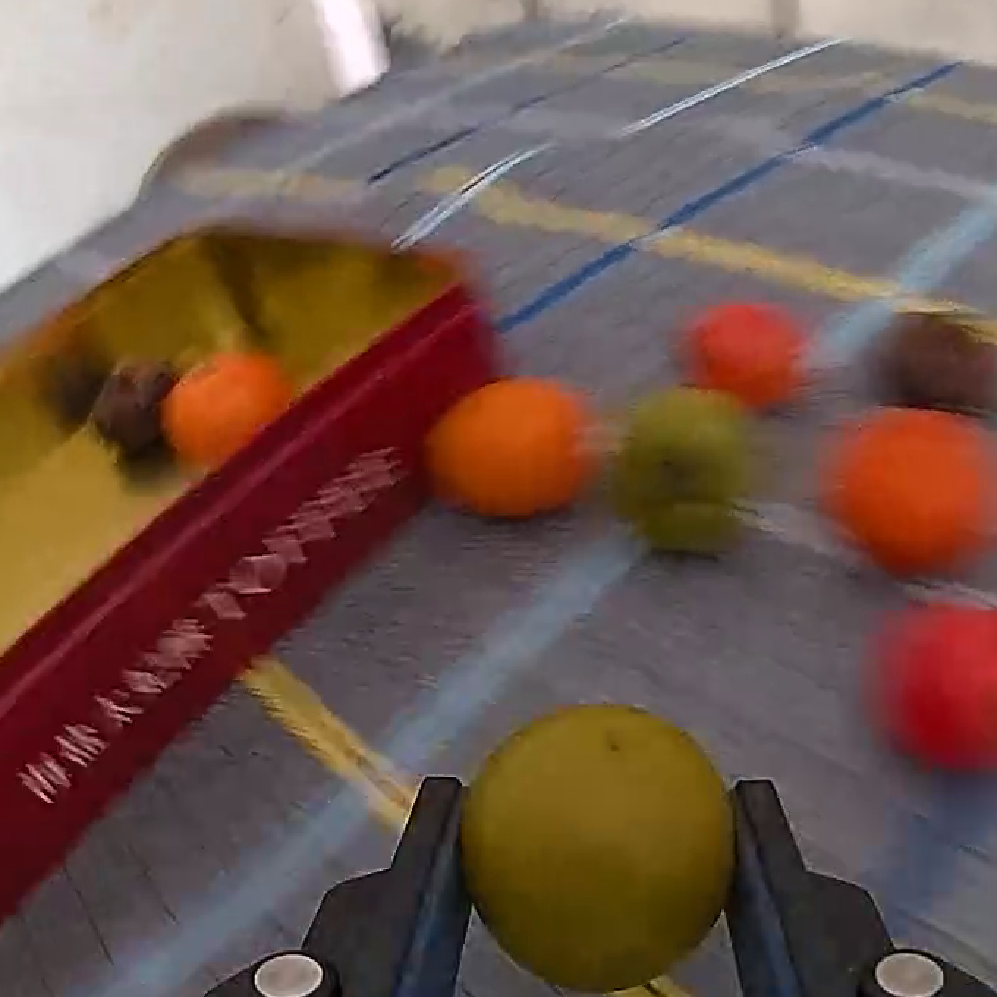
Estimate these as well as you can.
Query: Which side of the yellow-green fruit near (x=598, y=818) is the inner side, facing the red fruit near (x=965, y=673), in the image, left or right?
Result: right
Query: A laser rangefinder at the camera fires one pulse that strikes both the red fruit near (x=965, y=673) and the yellow-green fruit near (x=598, y=818). Does the reflection off the red fruit near (x=965, y=673) come back earlier?
Result: no
Query: After the wrist spins the camera 360 degrees about its viewing axis, where does the red fruit near (x=965, y=673) appear, left or right?
Result: right
